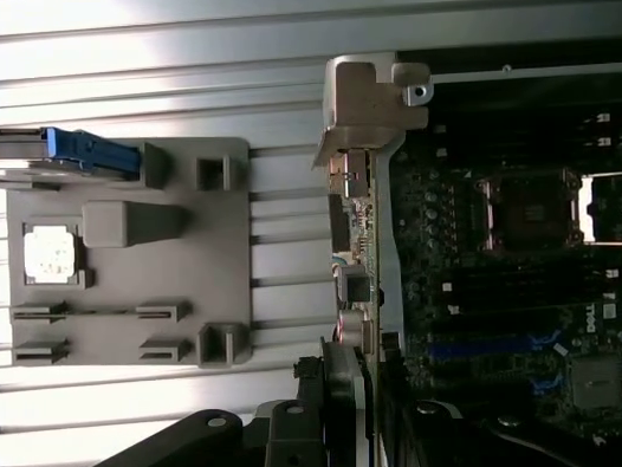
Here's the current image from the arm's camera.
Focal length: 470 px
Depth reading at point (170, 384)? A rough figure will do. 0.44 metres
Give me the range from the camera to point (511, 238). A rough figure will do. 0.41 metres
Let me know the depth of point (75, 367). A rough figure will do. 0.44 metres
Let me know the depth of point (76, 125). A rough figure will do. 0.43 metres
